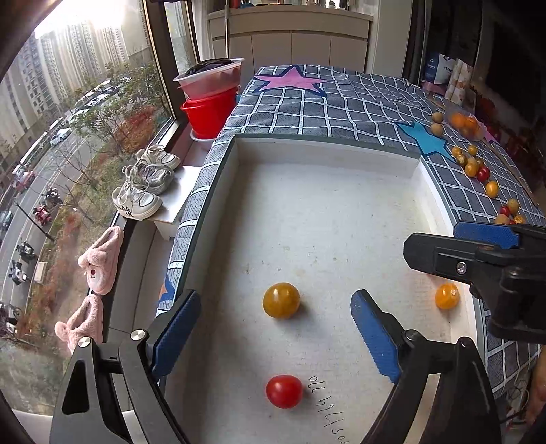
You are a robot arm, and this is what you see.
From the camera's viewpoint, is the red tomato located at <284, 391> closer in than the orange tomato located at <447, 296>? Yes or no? Yes.
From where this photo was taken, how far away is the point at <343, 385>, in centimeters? ~10.4 centimeters.
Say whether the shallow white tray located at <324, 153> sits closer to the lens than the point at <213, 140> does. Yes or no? Yes.
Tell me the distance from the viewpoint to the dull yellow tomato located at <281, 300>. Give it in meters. ~0.121 meters.
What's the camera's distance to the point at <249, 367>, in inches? ~4.5 inches.
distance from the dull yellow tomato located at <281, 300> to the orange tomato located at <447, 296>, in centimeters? ~12.8 centimeters.
